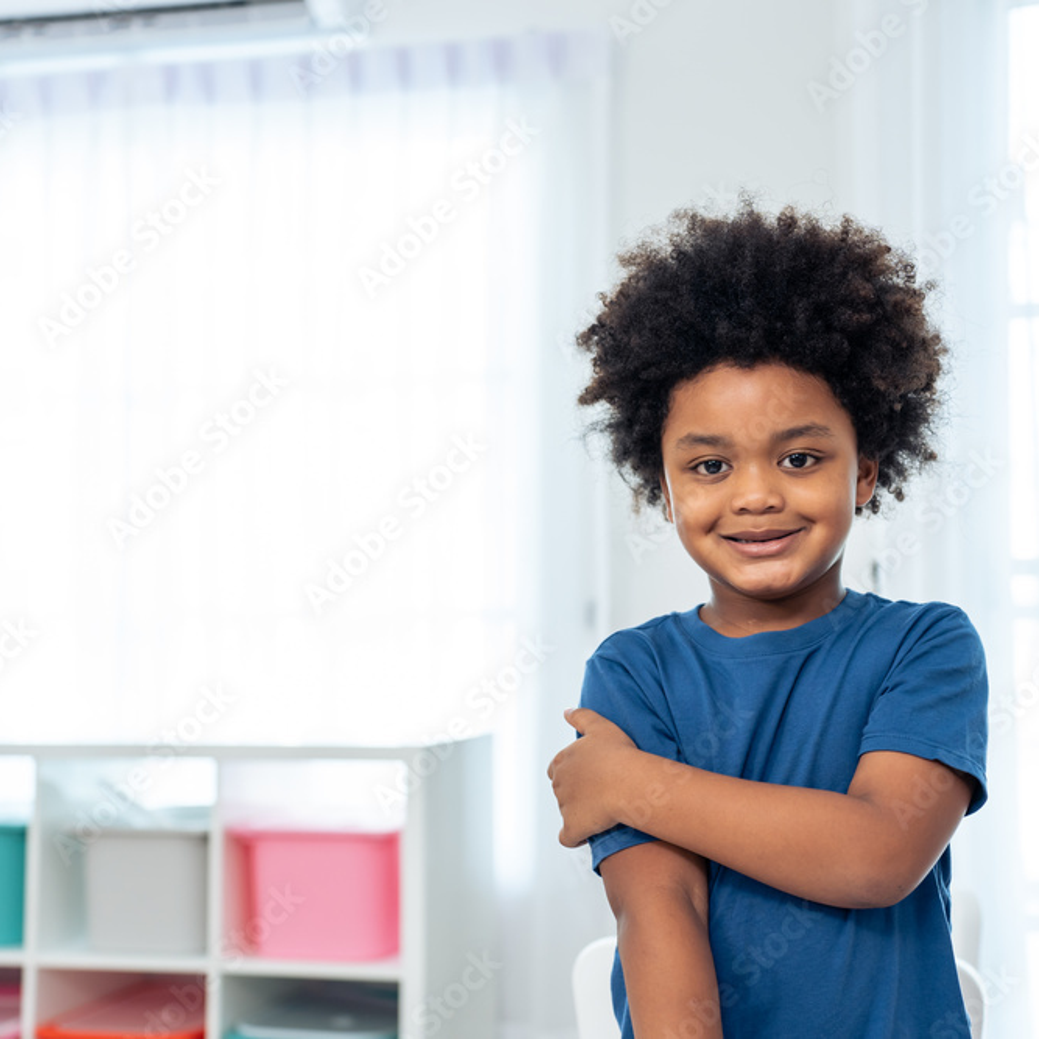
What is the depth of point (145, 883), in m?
2.164
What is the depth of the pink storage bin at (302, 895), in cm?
212.7
